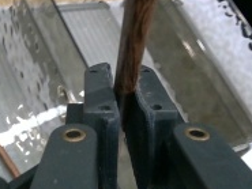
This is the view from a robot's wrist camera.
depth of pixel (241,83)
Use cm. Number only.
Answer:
50.8
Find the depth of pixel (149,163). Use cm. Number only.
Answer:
8.1
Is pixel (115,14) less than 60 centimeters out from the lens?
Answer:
Yes.
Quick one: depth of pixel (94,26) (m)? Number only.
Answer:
0.394
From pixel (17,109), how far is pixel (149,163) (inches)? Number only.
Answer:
8.9
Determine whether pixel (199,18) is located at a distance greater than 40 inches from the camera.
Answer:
No.
